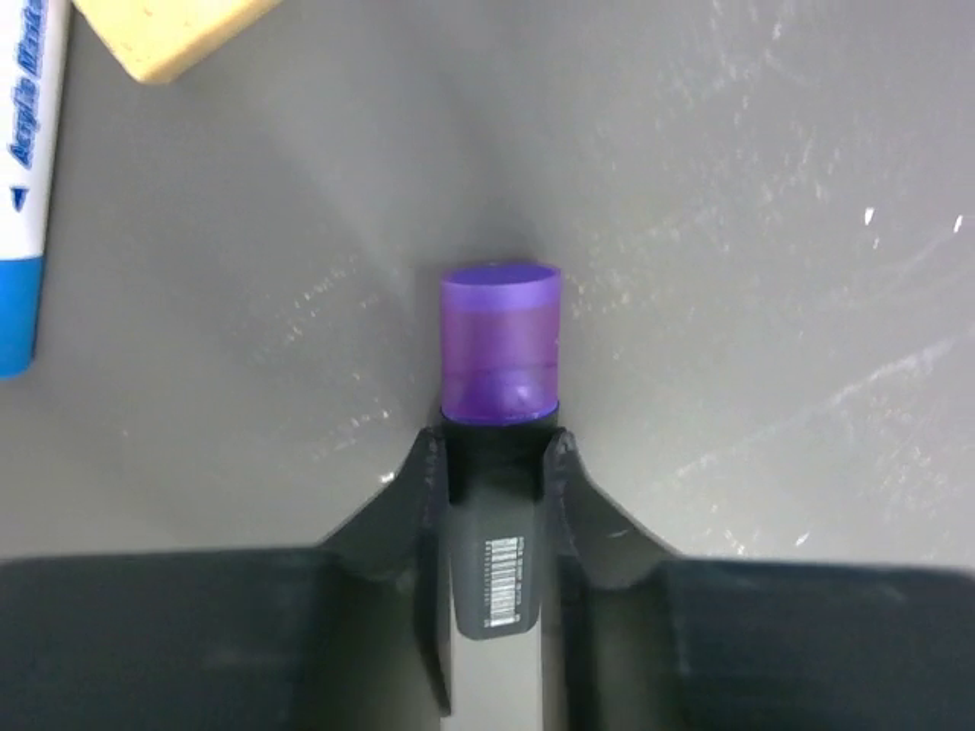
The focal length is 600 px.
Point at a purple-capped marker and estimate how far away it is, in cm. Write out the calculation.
Pixel: (498, 343)
Edges: (500, 264), (500, 424)
Apparent size = 424 - 264 = 160 px
Actual size ≈ 3.4 cm
Distance = focal length * actual size / apparent size = 600 * 3.4 / 160 = 12.8 cm
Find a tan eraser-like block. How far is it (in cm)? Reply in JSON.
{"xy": [169, 31], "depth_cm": 10.0}
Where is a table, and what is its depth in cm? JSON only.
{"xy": [732, 229], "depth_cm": 13.1}
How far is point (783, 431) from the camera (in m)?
0.154
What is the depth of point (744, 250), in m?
0.133
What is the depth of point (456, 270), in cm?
12.8
